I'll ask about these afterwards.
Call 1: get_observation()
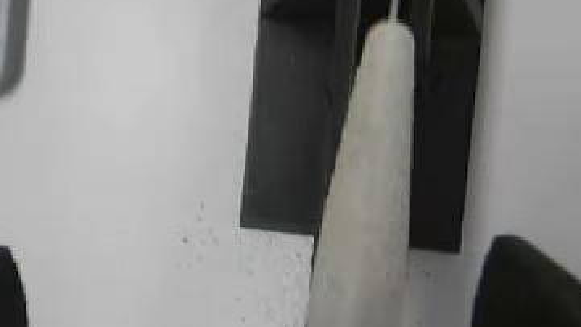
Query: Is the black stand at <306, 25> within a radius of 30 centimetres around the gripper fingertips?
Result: Yes
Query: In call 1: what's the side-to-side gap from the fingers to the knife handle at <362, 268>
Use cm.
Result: Approximately 2.0 centimetres right.
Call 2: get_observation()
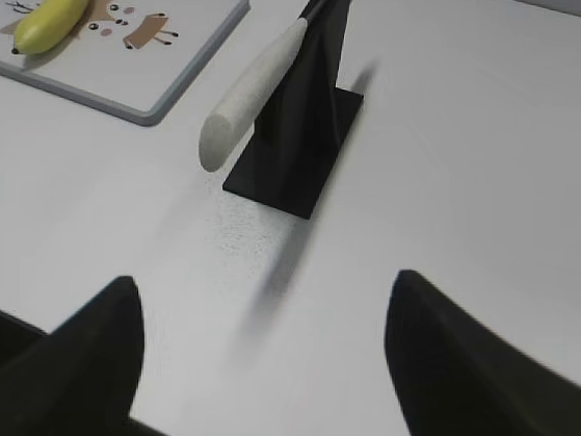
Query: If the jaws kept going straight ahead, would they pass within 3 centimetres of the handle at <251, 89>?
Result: Yes
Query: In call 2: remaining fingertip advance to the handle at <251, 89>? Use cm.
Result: That'd be 18.8 centimetres.
